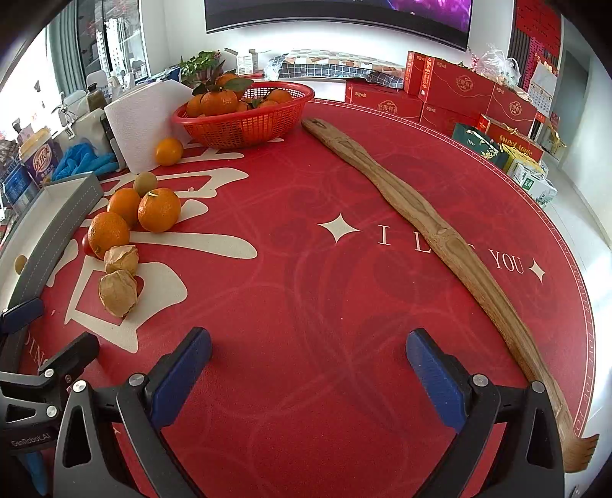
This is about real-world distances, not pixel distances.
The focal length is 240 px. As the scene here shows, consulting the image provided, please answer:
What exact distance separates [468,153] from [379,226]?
253 millimetres

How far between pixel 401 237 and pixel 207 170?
0.189m

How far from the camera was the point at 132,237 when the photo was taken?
0.157 metres

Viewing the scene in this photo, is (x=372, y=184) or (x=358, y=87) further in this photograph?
(x=358, y=87)

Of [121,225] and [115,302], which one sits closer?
[115,302]

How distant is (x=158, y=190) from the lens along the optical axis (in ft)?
0.472

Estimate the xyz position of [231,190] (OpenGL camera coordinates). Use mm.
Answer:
(-65, 61, -188)

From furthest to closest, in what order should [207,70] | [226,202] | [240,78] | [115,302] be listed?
1. [207,70]
2. [240,78]
3. [226,202]
4. [115,302]

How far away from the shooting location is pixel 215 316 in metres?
0.122

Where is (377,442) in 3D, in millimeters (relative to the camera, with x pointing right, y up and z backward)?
(32, -84, -83)

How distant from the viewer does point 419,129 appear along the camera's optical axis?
29.3cm

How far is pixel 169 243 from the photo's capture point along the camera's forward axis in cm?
15.3

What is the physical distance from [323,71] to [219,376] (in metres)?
1.550

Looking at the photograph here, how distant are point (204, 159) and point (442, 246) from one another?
0.244m

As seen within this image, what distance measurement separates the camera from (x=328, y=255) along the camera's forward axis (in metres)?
0.147

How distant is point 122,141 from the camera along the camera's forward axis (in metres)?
0.184

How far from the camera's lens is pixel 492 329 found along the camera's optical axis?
11.3 centimetres
